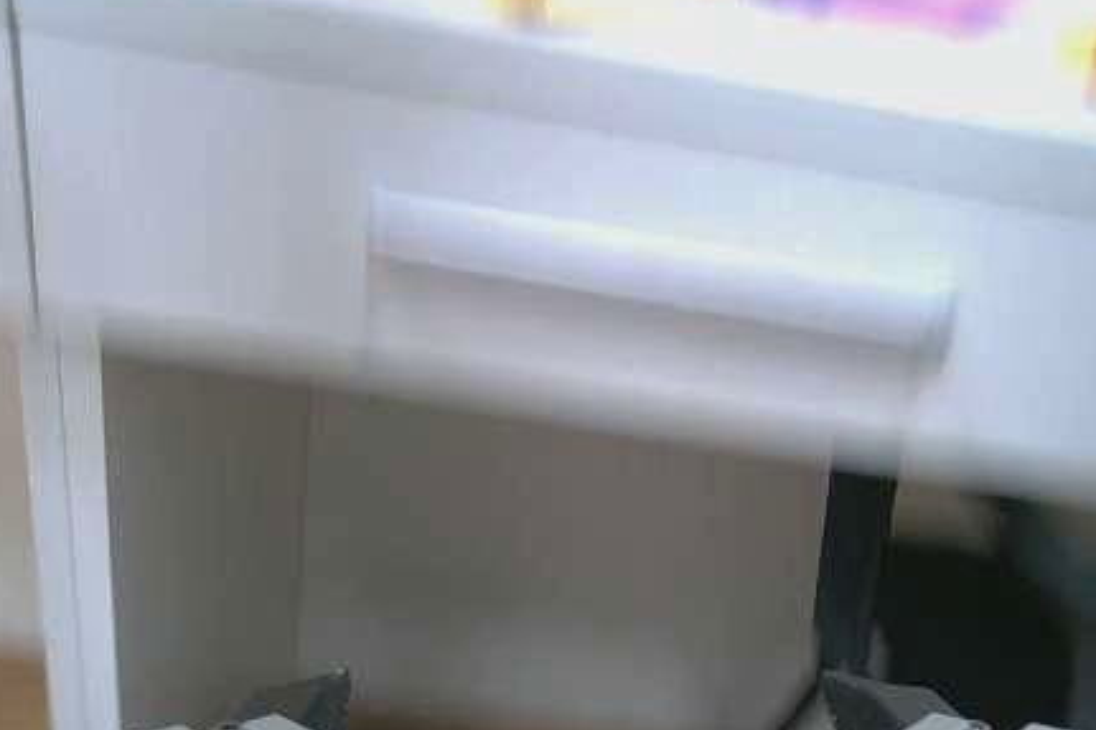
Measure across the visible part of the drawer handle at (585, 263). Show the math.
Actual size ≈ 21.9 cm
Edge pixels: (375, 233), (949, 315)
Size in pixels = √((949 − 375)² + (315 − 233)²) = 580 px
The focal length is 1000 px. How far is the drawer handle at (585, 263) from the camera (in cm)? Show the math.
Depth = focal length × actual size ÷ size in pixels = 1000 × 21.9 ÷ 580 = 37.8 cm
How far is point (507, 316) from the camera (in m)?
0.390
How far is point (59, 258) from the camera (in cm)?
38.4
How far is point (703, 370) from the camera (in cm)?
39.9
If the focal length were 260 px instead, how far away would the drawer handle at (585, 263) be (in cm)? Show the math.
Depth = focal length × actual size ÷ size in pixels = 260 × 21.9 ÷ 580 = 9.8 cm
